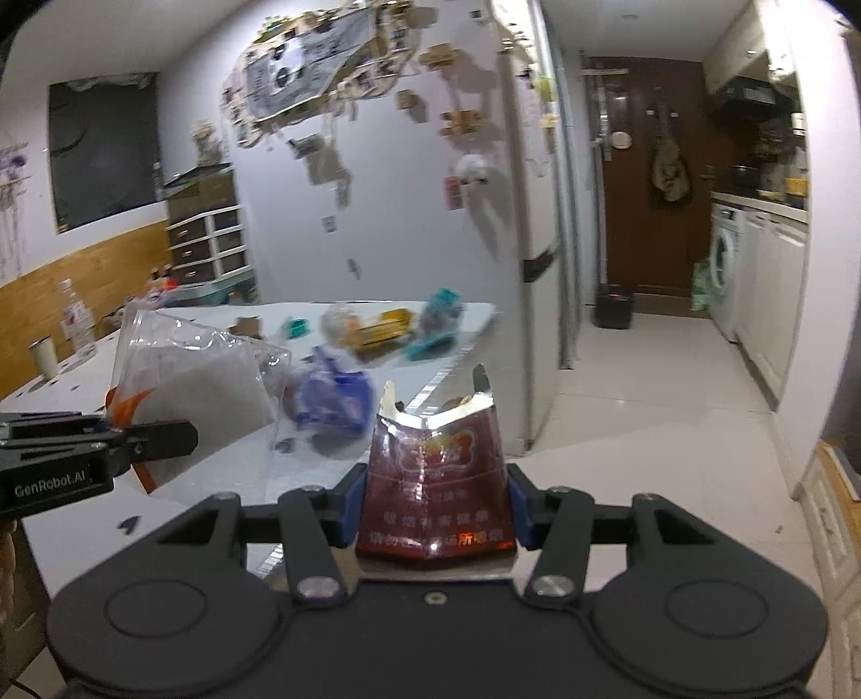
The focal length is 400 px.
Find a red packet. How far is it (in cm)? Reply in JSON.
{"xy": [437, 479], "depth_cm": 12.4}
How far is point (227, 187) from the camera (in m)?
1.390
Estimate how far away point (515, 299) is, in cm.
119.9
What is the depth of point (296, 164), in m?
1.274
